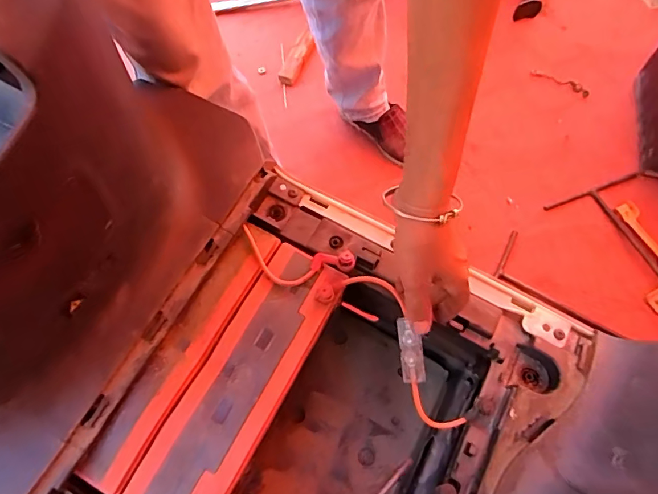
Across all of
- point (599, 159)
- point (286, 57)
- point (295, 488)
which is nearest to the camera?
point (295, 488)

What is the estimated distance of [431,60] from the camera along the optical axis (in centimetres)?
28.1

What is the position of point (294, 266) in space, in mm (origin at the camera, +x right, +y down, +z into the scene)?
(-34, 19, 441)

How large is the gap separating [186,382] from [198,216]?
0.150 meters

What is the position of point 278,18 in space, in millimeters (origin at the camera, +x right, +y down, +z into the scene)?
(-122, -547, 1096)

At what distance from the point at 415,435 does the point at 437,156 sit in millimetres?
372

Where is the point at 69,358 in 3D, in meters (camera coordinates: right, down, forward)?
(-0.205, 0.088, 0.354)

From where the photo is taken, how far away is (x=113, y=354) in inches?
14.65

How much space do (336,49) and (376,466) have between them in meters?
0.592

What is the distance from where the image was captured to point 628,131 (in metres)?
0.939

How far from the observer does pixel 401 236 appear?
1.079 feet

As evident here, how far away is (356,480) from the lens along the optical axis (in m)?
0.523

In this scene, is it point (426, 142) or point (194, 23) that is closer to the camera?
point (426, 142)

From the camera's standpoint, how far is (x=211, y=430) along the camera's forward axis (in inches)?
14.99

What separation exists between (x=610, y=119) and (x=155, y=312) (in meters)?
0.967

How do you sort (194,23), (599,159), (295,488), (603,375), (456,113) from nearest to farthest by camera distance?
(456,113), (603,375), (194,23), (295,488), (599,159)

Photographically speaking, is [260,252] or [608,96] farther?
[608,96]

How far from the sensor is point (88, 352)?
363mm

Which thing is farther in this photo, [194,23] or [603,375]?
[194,23]

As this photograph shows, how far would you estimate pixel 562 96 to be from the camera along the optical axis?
1018 mm

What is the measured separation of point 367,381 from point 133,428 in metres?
0.284

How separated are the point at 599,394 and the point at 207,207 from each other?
0.380 meters

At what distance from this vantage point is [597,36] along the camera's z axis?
1.073 m
